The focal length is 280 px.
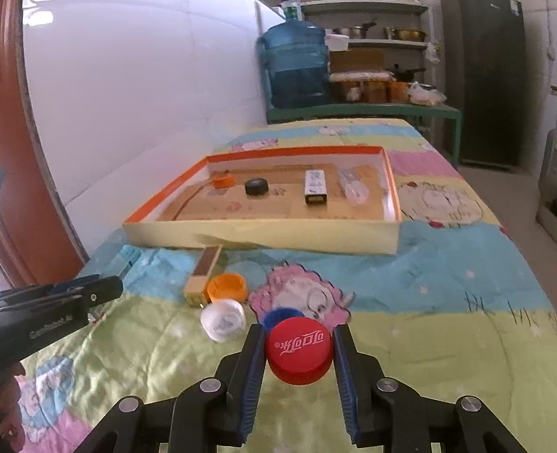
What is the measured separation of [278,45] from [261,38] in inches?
3.40

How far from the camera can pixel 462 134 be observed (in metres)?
1.630

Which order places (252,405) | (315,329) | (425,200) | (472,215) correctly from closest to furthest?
(252,405)
(315,329)
(472,215)
(425,200)

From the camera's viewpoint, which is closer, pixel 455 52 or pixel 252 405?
pixel 252 405

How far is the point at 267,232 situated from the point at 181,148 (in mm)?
399

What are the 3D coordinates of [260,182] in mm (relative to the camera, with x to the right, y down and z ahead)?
(-24, -56, 350)

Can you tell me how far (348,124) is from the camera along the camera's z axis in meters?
0.713

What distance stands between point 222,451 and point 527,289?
0.250 m

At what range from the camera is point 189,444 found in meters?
0.046

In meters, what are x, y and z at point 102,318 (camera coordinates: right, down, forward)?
(-0.163, 0.077, 0.206)

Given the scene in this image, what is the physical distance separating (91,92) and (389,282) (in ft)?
1.481

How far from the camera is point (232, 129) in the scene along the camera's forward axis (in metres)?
0.784

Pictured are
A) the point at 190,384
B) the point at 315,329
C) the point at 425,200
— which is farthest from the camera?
the point at 425,200

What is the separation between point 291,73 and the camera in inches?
41.14

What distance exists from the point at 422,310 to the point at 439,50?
221.8 centimetres

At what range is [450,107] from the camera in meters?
0.944

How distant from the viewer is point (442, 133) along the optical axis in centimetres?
195.0

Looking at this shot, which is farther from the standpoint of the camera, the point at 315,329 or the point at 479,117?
the point at 479,117

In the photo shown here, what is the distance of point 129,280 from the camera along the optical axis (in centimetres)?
25.0

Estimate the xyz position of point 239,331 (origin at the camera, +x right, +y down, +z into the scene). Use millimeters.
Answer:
(-27, 68, 172)

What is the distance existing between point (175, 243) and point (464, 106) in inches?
82.20

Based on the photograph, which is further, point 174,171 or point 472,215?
point 174,171

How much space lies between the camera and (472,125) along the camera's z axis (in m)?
1.574
